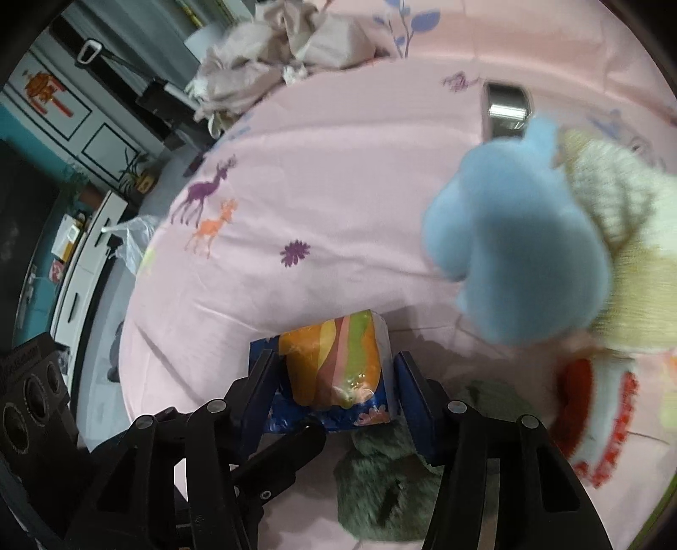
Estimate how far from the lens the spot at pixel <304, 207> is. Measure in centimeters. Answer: 21.1
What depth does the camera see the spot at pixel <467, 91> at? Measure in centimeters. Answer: 20.1
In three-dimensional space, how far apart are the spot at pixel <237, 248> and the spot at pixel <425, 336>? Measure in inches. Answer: 6.9
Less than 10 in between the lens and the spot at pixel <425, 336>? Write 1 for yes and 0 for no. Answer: 1
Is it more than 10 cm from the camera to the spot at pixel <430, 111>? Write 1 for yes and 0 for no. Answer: 1
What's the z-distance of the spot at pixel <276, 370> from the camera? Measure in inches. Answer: 4.2
